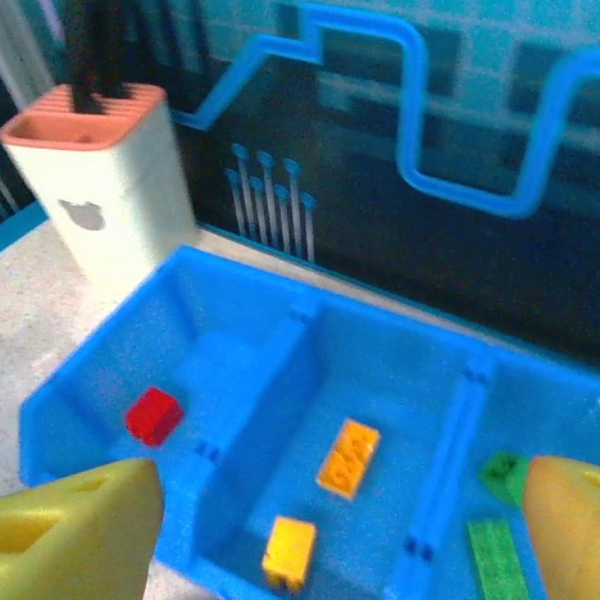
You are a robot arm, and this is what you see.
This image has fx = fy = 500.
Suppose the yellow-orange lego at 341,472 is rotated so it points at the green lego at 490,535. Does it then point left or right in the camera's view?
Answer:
right
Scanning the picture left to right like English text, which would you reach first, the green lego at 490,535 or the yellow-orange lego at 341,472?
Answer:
the yellow-orange lego
